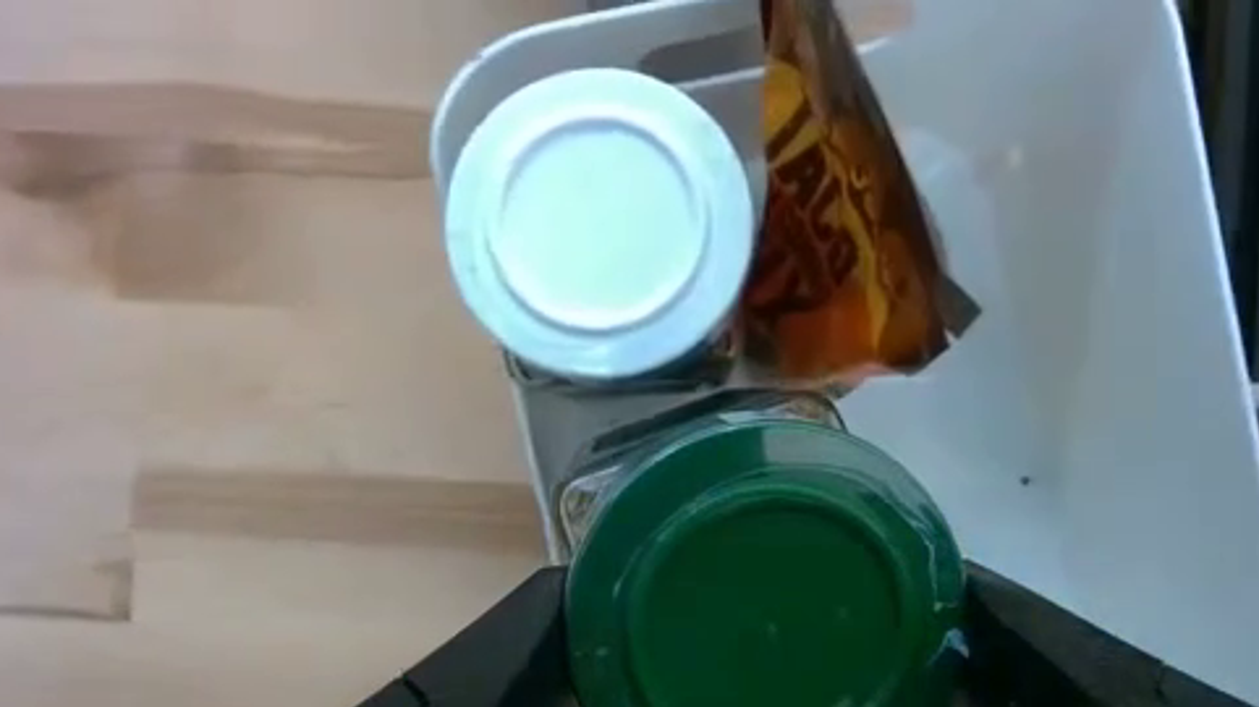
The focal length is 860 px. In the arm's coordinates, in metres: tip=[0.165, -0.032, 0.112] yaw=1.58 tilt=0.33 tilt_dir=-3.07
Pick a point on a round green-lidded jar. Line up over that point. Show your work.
Round green-lidded jar: pixel (765, 624)
Spot straight below the gripper: (776, 612)
Offset right in the image ≈ -0.002 m
Offset up in the image ≈ 0.003 m
Image right, in the arm's axes = (cos(yaw), sin(yaw)) = (cos(1.58), sin(1.58)) = (-0.009, 1.000)
Image up, in the arm's axes = (-sin(yaw), cos(yaw)) = (-1.000, -0.009)
Move = offset right · image right + offset up · image up = -0.002 · (-0.009, 1.000) + 0.003 · (-1.000, -0.009) = (-0.003, -0.002) m
Target = tip + move = (0.165, -0.032) + (-0.003, -0.002) = (0.162, -0.034) m
Distance to move = √((-0.003)² + (-0.002)²) = 0.004 m
Lined up before the move (within 0.02 m)? 0.004 < 0.02, so yes
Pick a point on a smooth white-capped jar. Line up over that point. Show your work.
Smooth white-capped jar: pixel (600, 216)
Spot straight below the gripper: (776, 612)
Offset right in the image ≈ -0.024 m
Offset up in the image ≈ 0.054 m
Image right, in the arm's axes = (cos(yaw), sin(yaw)) = (cos(1.58), sin(1.58)) = (-0.009, 1.000)
Image up, in the arm's axes = (-sin(yaw), cos(yaw)) = (-1.000, -0.009)
Move = offset right · image right + offset up · image up = -0.024 · (-0.009, 1.000) + 0.054 · (-1.000, -0.009) = (-0.054, -0.024) m
Target = tip + move = (0.165, -0.032) + (-0.054, -0.024) = (0.111, -0.056) m
Distance to move = √((-0.054)² + (-0.024)²) = 0.059 m
Lined up before the move (within 0.02 m)? 0.059 ≥ 0.02, so no
